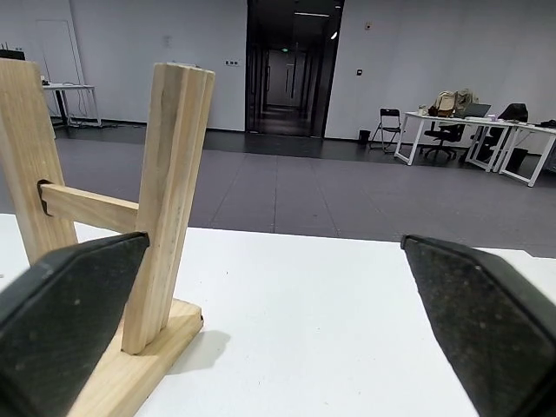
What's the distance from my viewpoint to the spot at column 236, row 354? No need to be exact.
25 centimetres

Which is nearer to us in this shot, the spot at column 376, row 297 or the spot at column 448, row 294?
the spot at column 448, row 294

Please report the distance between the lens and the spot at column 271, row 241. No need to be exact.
43 centimetres

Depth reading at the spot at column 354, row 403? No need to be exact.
22 centimetres

